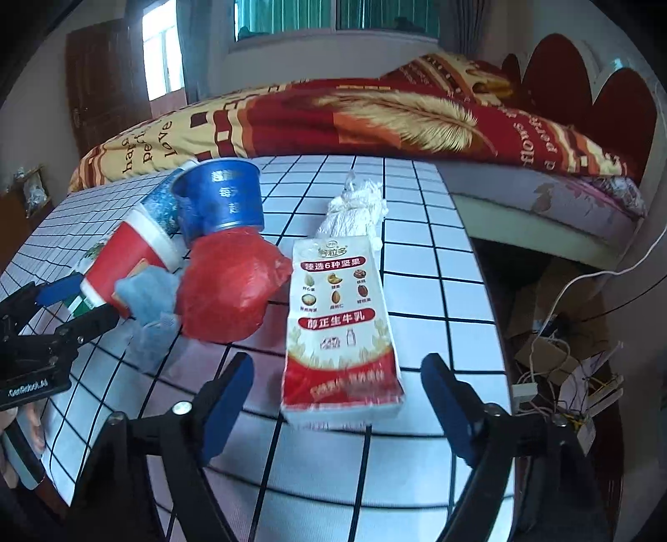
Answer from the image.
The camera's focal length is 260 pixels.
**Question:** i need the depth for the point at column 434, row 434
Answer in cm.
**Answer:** 10.8 centimeters

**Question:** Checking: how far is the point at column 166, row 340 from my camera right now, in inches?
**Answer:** 5.4 inches

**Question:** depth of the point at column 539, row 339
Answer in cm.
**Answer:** 48.9 centimeters

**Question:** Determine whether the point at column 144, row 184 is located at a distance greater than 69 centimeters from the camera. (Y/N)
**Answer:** N

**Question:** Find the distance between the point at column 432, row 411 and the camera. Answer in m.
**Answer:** 0.117 meters

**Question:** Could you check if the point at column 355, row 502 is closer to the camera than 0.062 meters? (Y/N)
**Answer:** N

